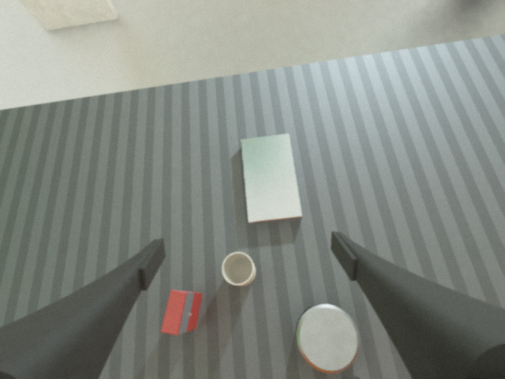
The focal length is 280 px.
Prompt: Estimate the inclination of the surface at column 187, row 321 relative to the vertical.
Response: 0°.

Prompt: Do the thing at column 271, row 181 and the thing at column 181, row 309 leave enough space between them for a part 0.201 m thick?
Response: No.

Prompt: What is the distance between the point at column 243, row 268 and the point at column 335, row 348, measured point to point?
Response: 0.171 m.

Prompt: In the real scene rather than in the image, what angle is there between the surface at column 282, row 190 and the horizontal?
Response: 0°.

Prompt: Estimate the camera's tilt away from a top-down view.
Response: 22°.

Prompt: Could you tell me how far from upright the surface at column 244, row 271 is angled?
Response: 90°.

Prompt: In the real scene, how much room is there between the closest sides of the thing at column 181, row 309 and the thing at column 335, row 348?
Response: 0.152 m.

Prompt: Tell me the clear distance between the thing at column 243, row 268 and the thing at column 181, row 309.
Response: 0.049 m.

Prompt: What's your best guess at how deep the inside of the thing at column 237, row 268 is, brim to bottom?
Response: 0.047 m.

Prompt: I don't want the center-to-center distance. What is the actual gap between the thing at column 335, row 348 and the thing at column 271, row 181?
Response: 0.135 m.

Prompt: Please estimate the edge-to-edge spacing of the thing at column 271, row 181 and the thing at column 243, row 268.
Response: 0.055 m.

